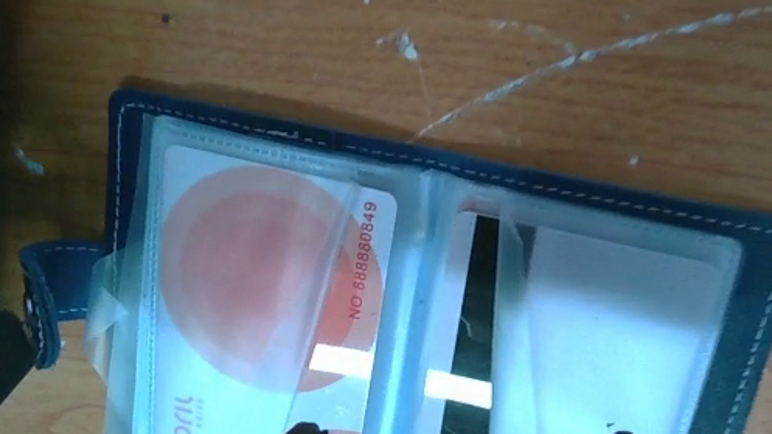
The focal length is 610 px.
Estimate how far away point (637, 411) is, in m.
0.128
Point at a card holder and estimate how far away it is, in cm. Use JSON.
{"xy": [472, 318], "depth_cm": 13.1}
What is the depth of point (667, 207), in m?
0.126
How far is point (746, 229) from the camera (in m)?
0.124
